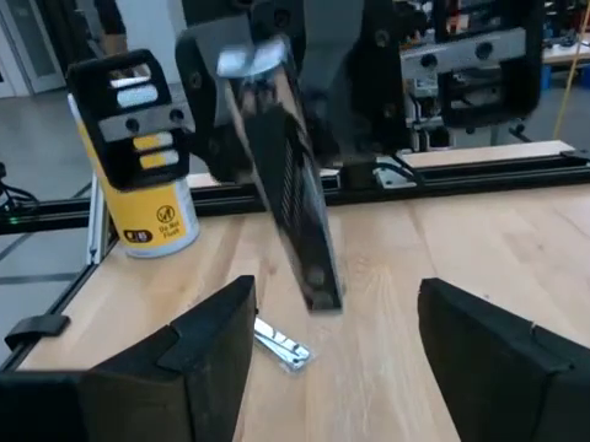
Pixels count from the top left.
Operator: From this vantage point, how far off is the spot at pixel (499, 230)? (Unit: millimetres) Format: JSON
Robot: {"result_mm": 474}
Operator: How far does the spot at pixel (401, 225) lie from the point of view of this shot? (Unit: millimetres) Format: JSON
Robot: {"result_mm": 512}
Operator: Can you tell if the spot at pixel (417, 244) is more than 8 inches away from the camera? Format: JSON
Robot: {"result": true}
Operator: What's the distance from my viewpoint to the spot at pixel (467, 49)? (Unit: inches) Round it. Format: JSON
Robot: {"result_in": 6}
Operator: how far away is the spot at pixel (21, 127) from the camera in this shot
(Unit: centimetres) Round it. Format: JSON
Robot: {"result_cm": 423}
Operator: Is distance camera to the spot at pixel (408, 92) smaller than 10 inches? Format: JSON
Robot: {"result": true}
